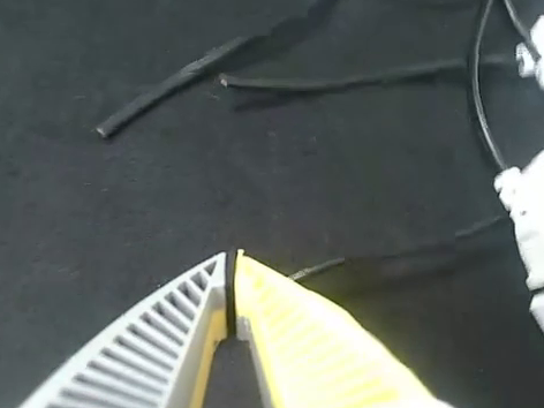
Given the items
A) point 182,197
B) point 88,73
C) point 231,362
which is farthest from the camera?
point 88,73

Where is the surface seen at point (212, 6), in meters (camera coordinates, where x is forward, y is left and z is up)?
(0.241, 0.028, 0.092)

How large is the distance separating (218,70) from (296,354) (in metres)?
0.157

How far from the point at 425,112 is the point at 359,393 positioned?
161mm

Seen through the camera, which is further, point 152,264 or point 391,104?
point 391,104

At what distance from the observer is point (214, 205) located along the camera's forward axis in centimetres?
19.9

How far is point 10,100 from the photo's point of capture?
21.4 centimetres

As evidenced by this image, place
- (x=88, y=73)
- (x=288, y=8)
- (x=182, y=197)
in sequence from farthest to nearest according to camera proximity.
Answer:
(x=288, y=8)
(x=88, y=73)
(x=182, y=197)

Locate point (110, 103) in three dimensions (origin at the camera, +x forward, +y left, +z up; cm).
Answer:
(21.6, 6.8, 4.2)

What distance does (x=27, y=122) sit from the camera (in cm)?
21.0

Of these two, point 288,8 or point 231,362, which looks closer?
point 231,362

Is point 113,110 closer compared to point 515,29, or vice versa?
point 113,110

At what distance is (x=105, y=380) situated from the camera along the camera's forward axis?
3.46 inches

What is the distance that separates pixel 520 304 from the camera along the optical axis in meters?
0.189

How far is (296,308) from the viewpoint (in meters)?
0.109

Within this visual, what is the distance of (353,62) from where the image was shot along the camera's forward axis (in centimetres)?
23.1

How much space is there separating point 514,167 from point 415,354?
0.087 metres

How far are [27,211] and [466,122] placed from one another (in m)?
0.178

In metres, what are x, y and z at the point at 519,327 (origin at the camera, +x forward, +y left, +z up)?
(0.186, -0.085, -0.042)

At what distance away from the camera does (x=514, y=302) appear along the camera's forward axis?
0.622 feet

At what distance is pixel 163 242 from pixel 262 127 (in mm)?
62

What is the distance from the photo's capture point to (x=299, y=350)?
0.318 ft

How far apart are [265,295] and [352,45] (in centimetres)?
15.6
